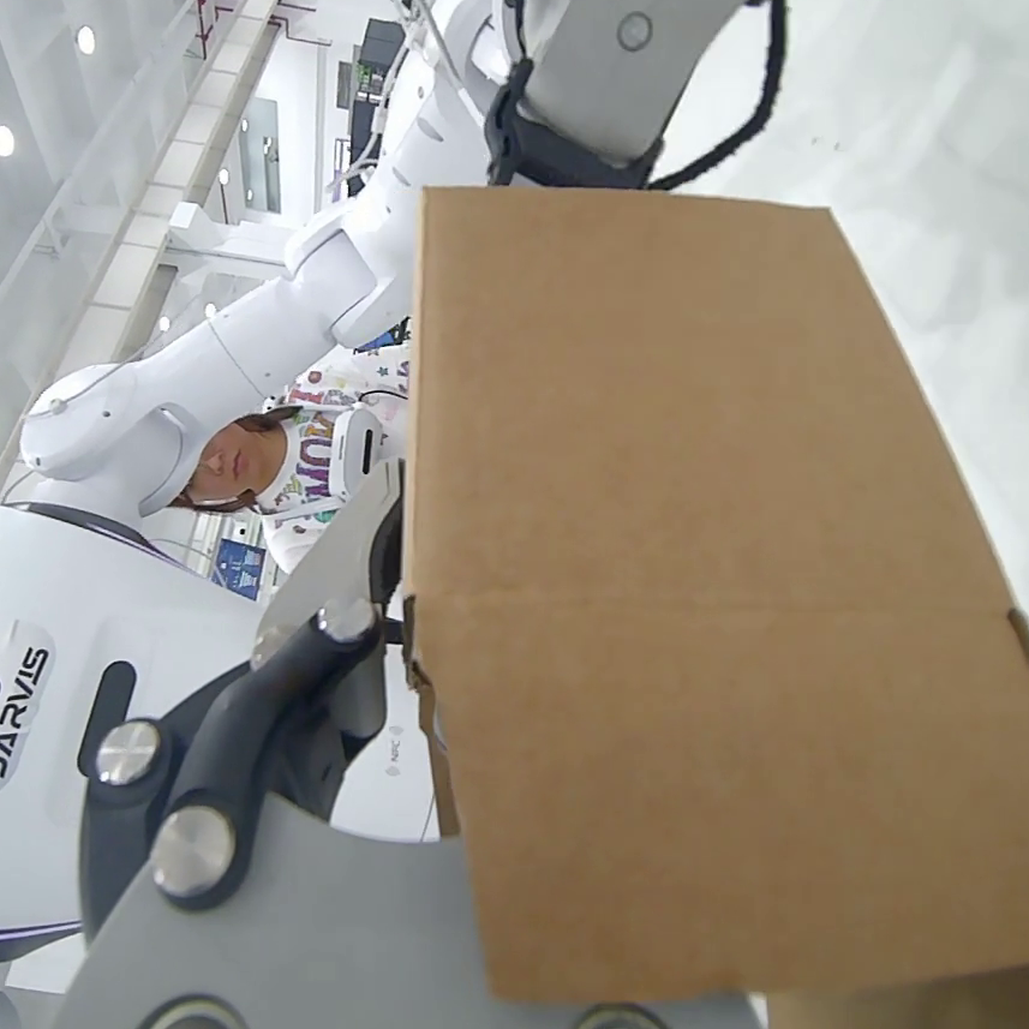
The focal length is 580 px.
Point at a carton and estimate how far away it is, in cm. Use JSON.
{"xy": [692, 569], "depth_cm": 6.6}
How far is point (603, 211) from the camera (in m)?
0.103
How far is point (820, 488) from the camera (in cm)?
7.4
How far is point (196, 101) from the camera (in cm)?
633.5
